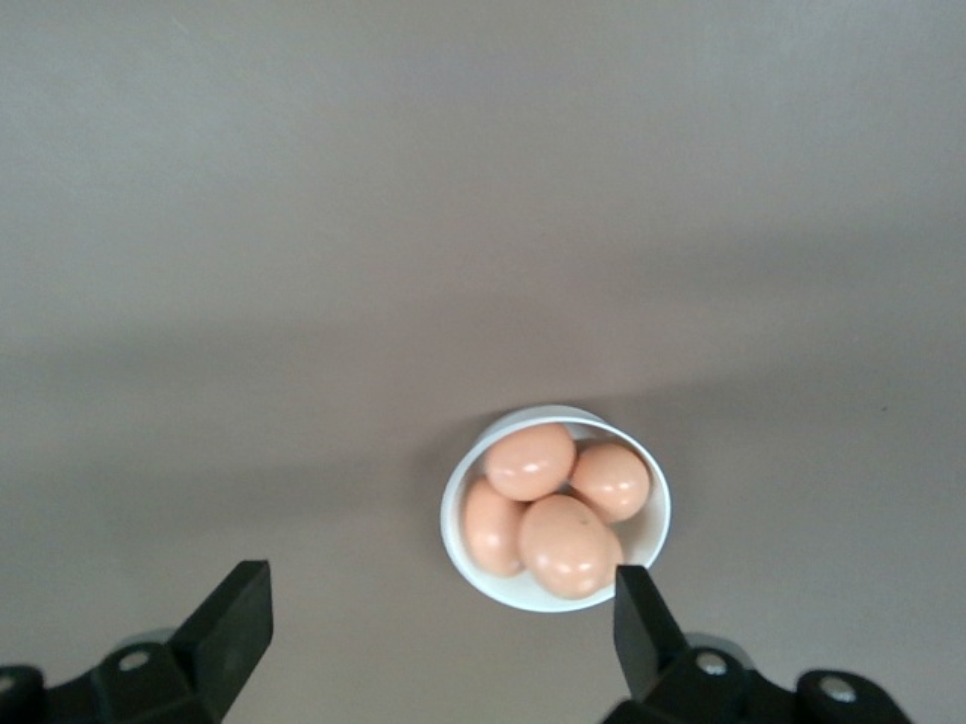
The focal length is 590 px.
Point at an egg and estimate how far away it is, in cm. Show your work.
Pixel: (529, 463)
Edge pixels: (490, 480), (573, 445)
Apparent size = √((573 − 490)² + (480 − 445)²) = 90 px
Actual size ≈ 4.9 cm
Depth = focal length × actual size ÷ apparent size = 590 × 4.9 ÷ 90 = 32.1 cm
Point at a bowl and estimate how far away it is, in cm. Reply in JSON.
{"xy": [642, 534], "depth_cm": 33.4}
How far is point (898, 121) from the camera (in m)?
0.293
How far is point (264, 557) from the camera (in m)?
0.369
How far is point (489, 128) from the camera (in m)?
0.291
